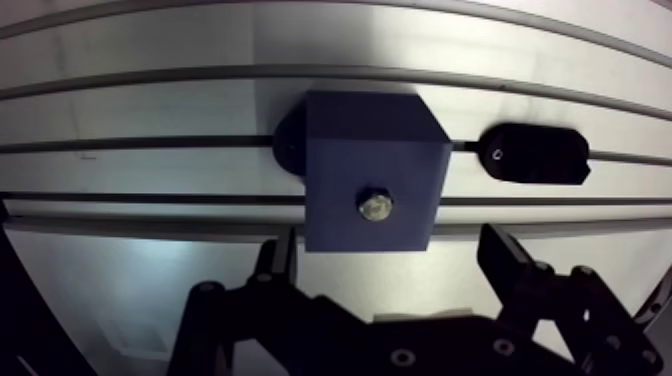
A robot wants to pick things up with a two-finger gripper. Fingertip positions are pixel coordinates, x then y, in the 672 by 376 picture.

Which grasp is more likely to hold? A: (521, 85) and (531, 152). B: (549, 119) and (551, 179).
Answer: B

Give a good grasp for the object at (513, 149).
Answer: [[540, 191], [549, 105]]

